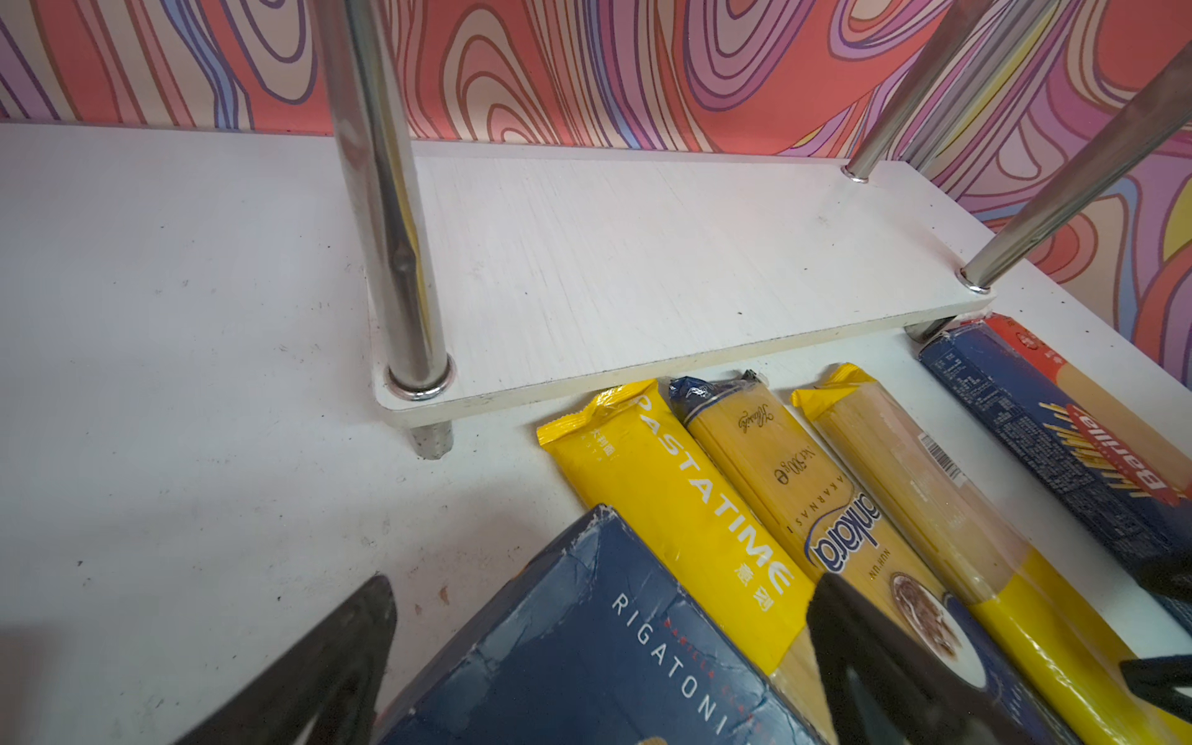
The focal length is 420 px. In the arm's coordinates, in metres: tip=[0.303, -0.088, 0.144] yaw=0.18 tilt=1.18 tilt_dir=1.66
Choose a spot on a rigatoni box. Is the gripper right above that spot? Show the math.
Rigatoni box: at (580, 645)
Where the gripper would land: (554, 654)
Error right in the picture ≈ 0.010 m
Error up in the picture ≈ 0.002 m
Picture right, in the arm's axes = (cos(yaw), sin(yaw)) = (cos(0.18), sin(0.18)) = (0.984, 0.179)
Picture up, in the arm's axes = (-sin(yaw), cos(yaw)) = (-0.179, 0.984)
Move = error right * picture right + error up * picture up = 0.010 * (0.984, 0.179) + 0.002 * (-0.179, 0.984) = (0.009, 0.004) m
Target = tip + move = (0.303, -0.088) + (0.009, 0.004) = (0.312, -0.084) m
Length of the move = sqrt(0.009^2 + 0.004^2) = 0.010 m
Lined up (within 0.02 m)? 0.010 < 0.02, so yes
